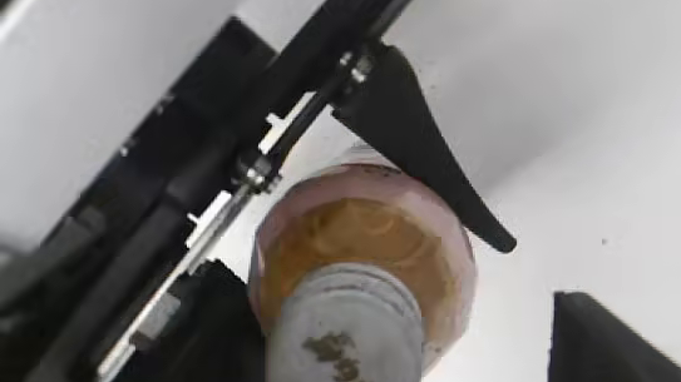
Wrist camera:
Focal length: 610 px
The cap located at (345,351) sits 0.5 in from the gripper's fingertips.
